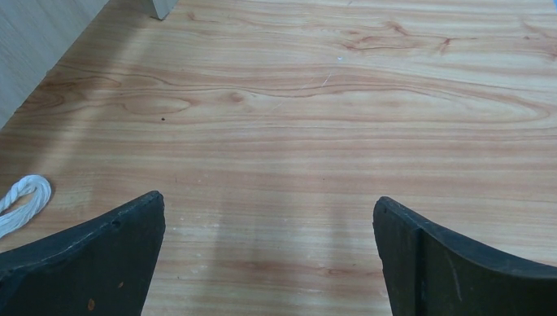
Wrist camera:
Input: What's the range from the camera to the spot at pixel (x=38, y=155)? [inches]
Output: 8.5 in
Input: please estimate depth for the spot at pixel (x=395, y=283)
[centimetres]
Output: 11.9 cm
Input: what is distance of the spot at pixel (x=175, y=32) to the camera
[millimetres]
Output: 262 mm
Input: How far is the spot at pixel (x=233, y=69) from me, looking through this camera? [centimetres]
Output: 25.0 cm
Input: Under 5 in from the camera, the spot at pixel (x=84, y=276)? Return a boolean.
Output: true
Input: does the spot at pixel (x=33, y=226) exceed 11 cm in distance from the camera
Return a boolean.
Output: true
